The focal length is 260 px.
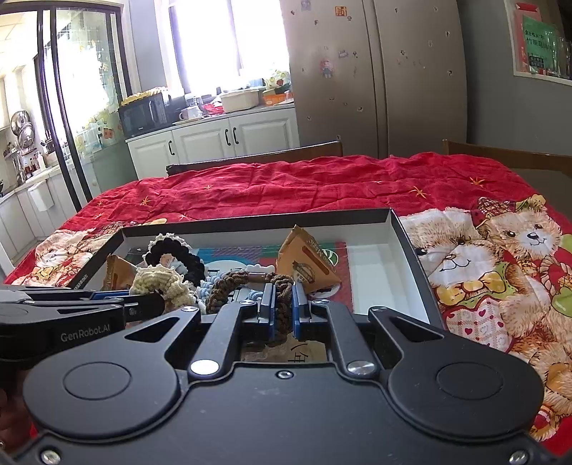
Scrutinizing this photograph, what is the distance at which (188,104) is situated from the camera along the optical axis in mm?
1864

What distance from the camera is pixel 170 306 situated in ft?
0.615

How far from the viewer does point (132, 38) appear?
1643 mm

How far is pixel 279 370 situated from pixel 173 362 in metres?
0.029

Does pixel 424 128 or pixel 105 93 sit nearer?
pixel 424 128

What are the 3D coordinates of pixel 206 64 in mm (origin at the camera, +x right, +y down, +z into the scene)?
(-647, -1328, 1855)

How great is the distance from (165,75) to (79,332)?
2.339m

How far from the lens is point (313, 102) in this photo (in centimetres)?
118.1

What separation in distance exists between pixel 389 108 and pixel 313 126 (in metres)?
0.387

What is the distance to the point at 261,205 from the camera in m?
0.374

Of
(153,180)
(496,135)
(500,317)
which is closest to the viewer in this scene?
(500,317)

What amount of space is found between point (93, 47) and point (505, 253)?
103.62 inches

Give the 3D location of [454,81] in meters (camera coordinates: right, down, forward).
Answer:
(0.859, -0.724, 0.991)

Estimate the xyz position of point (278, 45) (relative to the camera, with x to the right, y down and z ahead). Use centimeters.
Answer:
(-4.5, -136.1, 170.1)

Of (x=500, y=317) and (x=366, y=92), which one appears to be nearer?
(x=500, y=317)

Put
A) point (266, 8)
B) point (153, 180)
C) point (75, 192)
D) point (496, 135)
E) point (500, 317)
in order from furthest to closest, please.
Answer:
1. point (266, 8)
2. point (75, 192)
3. point (496, 135)
4. point (153, 180)
5. point (500, 317)

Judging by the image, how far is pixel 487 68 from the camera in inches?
32.40

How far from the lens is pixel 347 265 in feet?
0.760

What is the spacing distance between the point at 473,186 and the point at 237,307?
1.290 feet

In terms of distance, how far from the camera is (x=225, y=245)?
28.0 centimetres

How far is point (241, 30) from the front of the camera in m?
1.673

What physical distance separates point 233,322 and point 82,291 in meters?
0.155

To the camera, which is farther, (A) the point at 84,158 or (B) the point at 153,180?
(A) the point at 84,158
